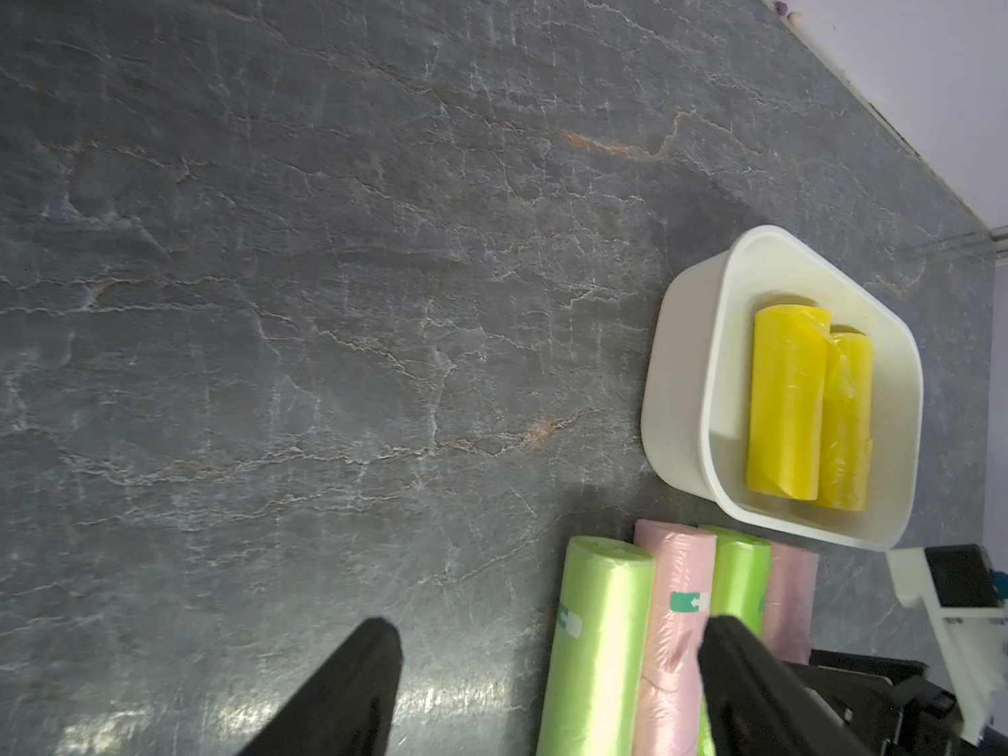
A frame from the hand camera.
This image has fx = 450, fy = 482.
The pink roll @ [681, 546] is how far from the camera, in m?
The depth is 0.258 m.

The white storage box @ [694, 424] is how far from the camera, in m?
The depth is 0.243 m.

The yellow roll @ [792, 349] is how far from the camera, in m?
The depth is 0.319 m.

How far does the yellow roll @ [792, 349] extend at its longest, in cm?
It measures roughly 12.7 cm.

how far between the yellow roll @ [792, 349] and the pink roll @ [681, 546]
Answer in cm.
The distance is about 16.0 cm.

